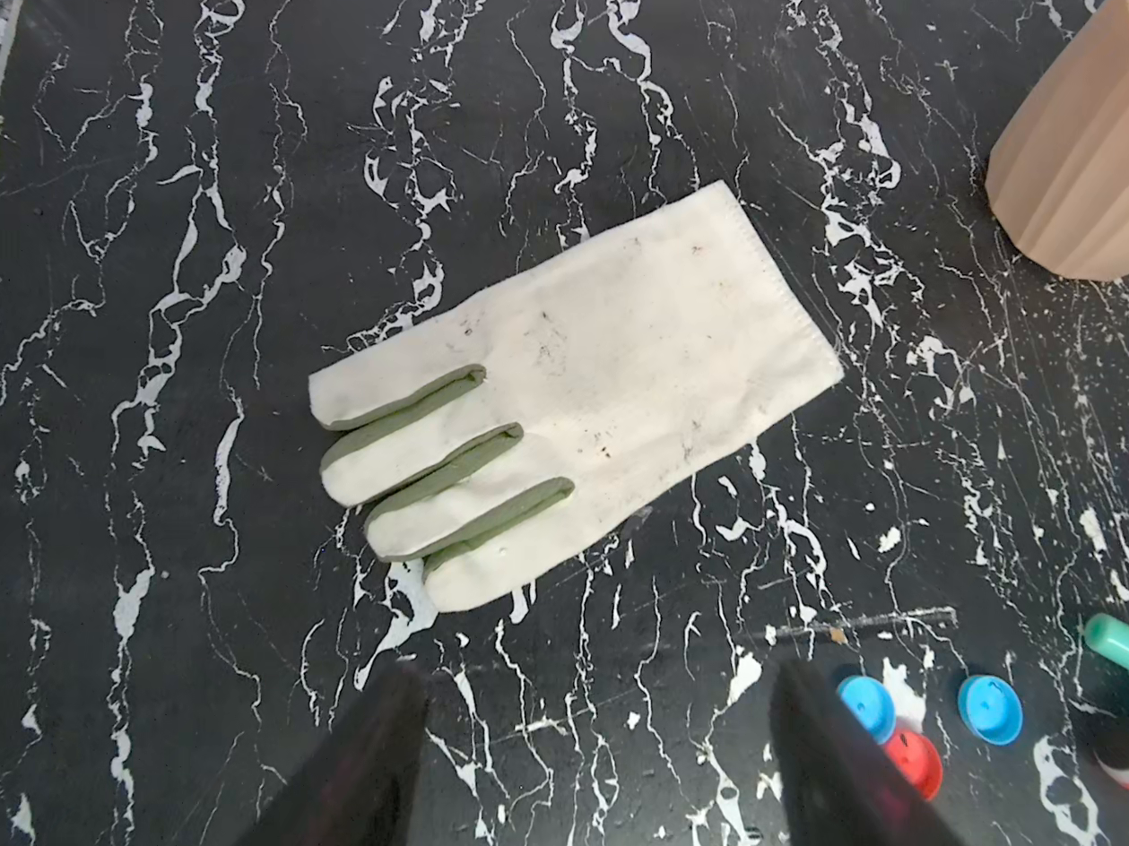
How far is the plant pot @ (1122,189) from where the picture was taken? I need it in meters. 0.286 meters.
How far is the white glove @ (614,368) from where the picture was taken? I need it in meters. 0.314 meters.
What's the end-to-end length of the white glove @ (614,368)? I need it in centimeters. 23.6 centimeters.
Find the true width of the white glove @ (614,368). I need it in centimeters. 13.2 centimeters.
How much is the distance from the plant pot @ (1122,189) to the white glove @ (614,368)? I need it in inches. 10.1 inches.
